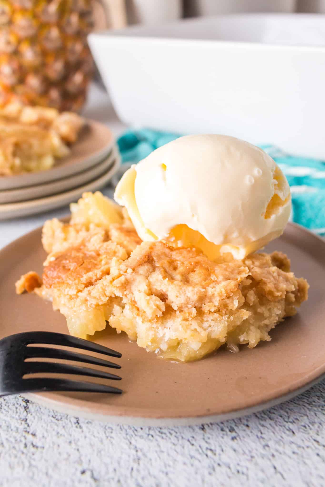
Prompt: How wide does the pineapple dump cake near [174, 260] measure?
[A] 45 centimetres
[B] 10 centimetres
[C] 5 centimetres
[D] 21 centimetres
Response: B

Prompt: Along its longest axis, how long is the scoop of vanilla ice cream near [207, 196]?
[A] 4 centimetres
[B] 7 centimetres
[C] 12 centimetres
Response: B

